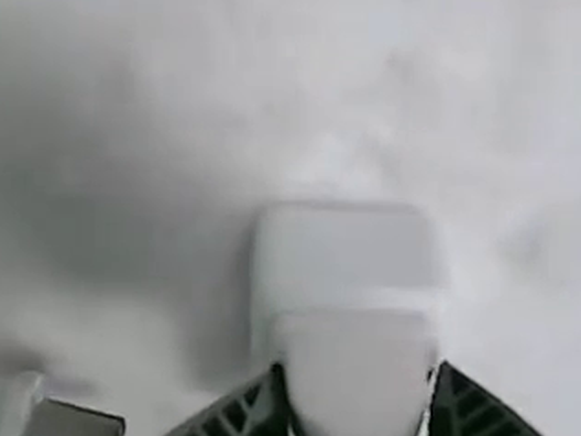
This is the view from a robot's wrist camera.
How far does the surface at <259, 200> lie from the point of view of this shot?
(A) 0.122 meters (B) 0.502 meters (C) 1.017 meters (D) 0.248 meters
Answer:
(A)
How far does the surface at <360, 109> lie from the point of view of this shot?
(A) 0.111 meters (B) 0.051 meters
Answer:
(A)
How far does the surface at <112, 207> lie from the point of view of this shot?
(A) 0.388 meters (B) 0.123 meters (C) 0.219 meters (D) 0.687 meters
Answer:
(B)
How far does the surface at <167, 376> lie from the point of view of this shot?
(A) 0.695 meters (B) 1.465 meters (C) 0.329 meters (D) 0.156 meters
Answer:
(D)
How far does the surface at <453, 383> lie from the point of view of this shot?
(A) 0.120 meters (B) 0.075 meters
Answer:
(A)
